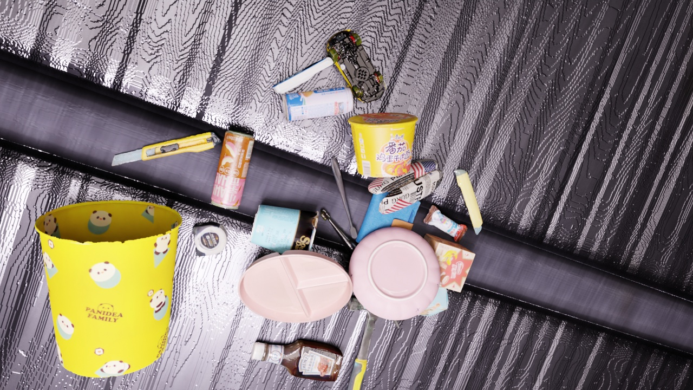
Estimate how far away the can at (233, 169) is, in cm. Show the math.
Edge pixels: (240, 132), (224, 208)
Physical span ≈ 15.0 cm
Apparent span = √((240 − 224)² + (208 − 132)²) = 78 px
Focal length ≈ 500 px
Depth = focal length × physical span ÷ apparent span = 500 × 15.0 ÷ 78 = 96.2 cm
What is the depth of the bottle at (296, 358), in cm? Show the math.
Edge pixels: (252, 350), (341, 364)
Physical span ≈ 19.6 cm
Apparent span = √((341 − 252)² + (364 − 350)²) = 90 px
Depth = focal length × physical span ÷ apparent span = 500 × 19.6 ÷ 90 = 108.9 cm
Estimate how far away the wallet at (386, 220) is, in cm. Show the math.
Edge pixels: (376, 194), (358, 242)
Physical span ≈ 11.3 cm
Apparent span = √((376 − 358)² + (242 − 194)²) = 51 px
Depth = focal length × physical span ÷ apparent span = 500 × 11.3 ÷ 51 = 110.8 cm
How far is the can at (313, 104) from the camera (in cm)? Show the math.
Edge pixels: (284, 108), (353, 99)
Physical span ≈ 13.9 cm
Apparent span = √((353 − 284)² + (108 − 99)²) = 70 px
Depth = focal length × physical span ÷ apparent span = 500 × 13.9 ÷ 70 = 99.3 cm
